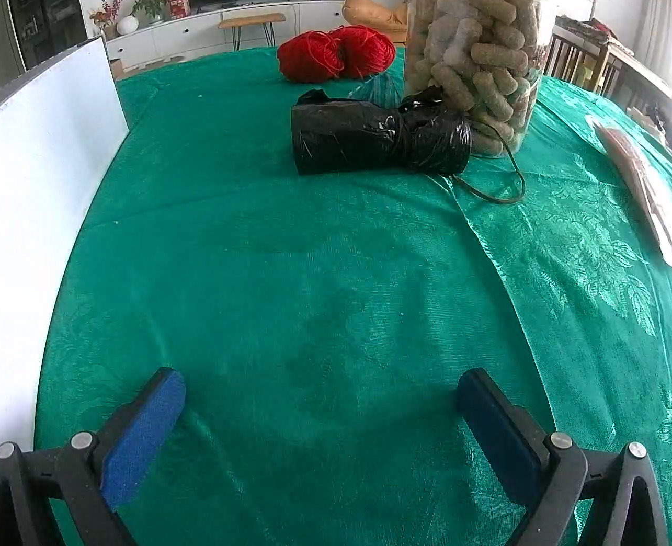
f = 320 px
<question>What's the camera's distance to the spot at (437,410)? A rough figure will do. Answer in a sentence.</question>
<answer>The range from the camera to the spot at (437,410) is 108 millimetres.</answer>
<question>How do the spot at (149,421) and the spot at (397,144) compare, which is closer to the camera? Answer in a sentence.</question>
<answer>In the depth comparison of the spot at (149,421) and the spot at (397,144), the closer one is the spot at (149,421).</answer>
<question>Check which of the spot at (533,336) and the spot at (280,217) is farther from the camera. Answer in a sentence.</question>
<answer>Between the spot at (533,336) and the spot at (280,217), the object deeper in the scene is the spot at (280,217).</answer>
<question>What's the camera's distance to the spot at (273,192)? A rough figure will do. Answer in a sentence.</question>
<answer>The spot at (273,192) lies at roughly 176 millimetres from the camera.</answer>
<question>Report the depth value at the spot at (380,14). A rough figure will do. Answer in a sentence.</question>
<answer>From the lens, the spot at (380,14) is about 1459 millimetres away.</answer>
